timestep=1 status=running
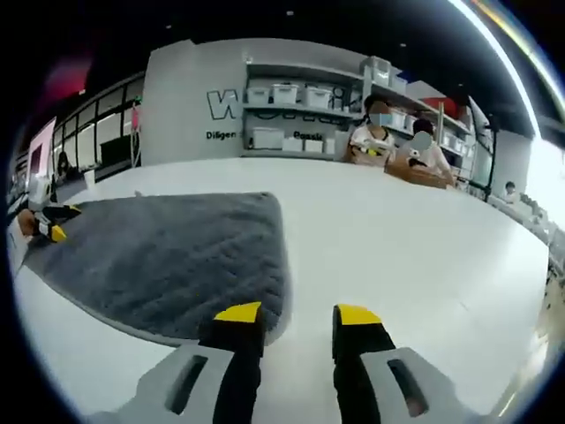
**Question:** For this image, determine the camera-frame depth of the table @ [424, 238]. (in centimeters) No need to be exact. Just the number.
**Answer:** 26

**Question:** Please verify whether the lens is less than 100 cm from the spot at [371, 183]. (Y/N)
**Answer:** Y.

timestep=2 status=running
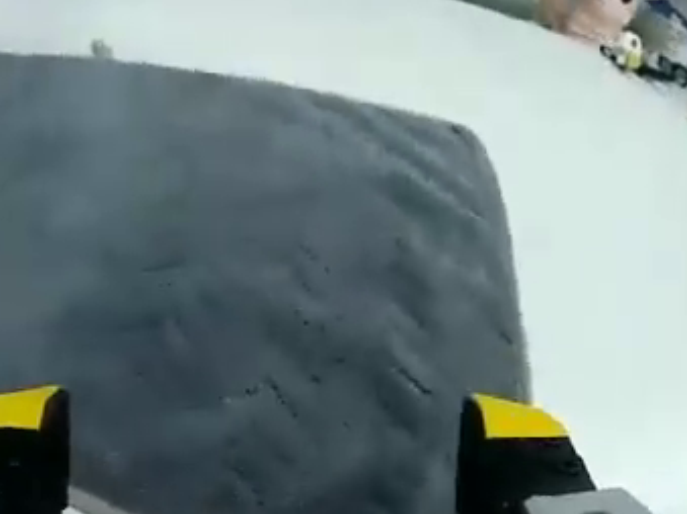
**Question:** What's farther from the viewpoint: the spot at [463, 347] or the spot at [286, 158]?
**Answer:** spot at [286, 158]

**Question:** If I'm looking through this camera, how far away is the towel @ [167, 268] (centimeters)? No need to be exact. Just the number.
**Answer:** 19

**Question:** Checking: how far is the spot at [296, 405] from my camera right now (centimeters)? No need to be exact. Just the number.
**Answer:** 15

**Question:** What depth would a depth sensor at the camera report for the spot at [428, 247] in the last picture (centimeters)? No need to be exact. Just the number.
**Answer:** 23

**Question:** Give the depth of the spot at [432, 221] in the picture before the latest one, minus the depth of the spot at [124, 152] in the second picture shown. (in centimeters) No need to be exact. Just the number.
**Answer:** 10

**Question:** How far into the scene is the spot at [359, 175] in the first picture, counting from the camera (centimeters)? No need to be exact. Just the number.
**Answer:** 74

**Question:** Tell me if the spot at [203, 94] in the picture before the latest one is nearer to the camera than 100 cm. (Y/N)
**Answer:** N.

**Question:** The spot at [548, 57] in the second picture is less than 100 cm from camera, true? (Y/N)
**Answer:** Y.

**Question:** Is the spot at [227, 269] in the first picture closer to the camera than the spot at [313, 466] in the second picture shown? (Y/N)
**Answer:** N.

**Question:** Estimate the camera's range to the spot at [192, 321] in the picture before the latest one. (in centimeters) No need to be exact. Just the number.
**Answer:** 11

